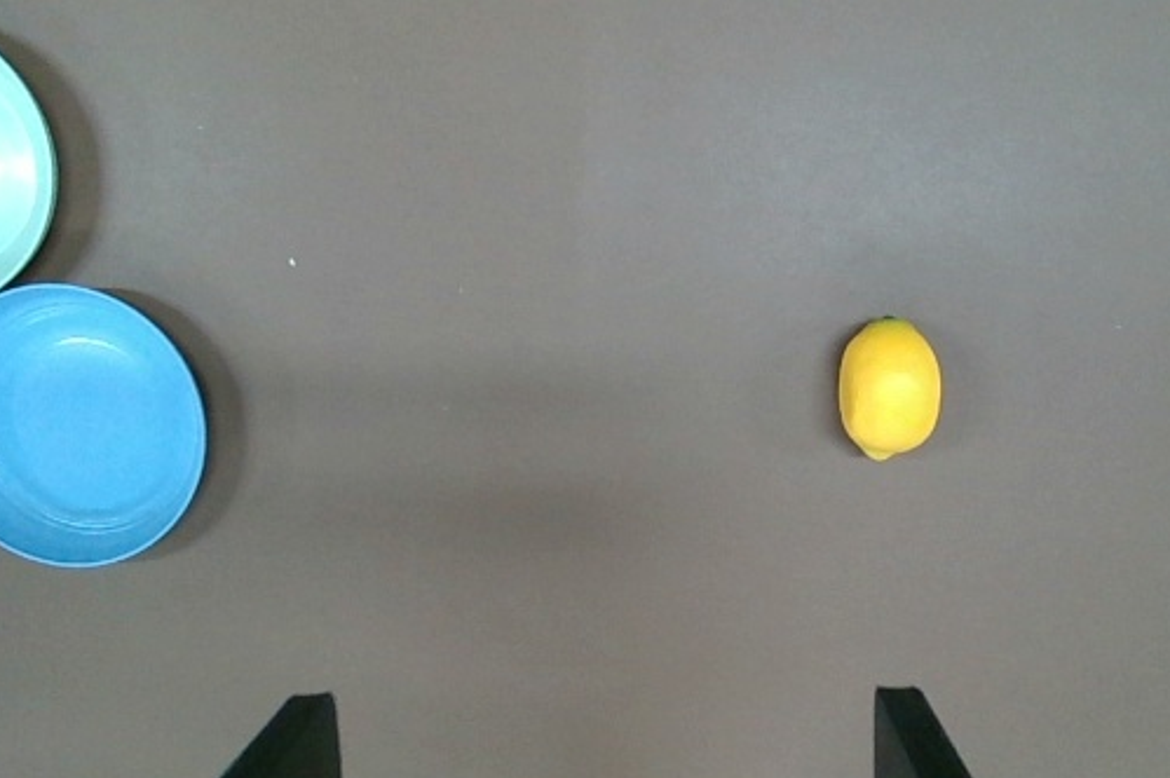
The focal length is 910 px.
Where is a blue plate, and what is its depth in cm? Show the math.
Position in the image: (64, 430)
Edge pixels: (64, 287), (64, 565)
Apparent size = 565 - 287 = 278 px
Physical size ≈ 19.5 cm
Distance = focal length * physical size / apparent size = 910 * 19.5 / 278 = 63.8 cm
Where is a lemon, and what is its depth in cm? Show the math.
Position in the image: (887, 371)
Edge pixels: (889, 319), (889, 455)
Apparent size = 455 - 319 = 136 px
Physical size ≈ 8.5 cm
Distance = focal length * physical size / apparent size = 910 * 8.5 / 136 = 56.9 cm
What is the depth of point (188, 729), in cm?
66.8
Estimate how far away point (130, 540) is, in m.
0.624
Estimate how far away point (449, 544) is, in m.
0.640
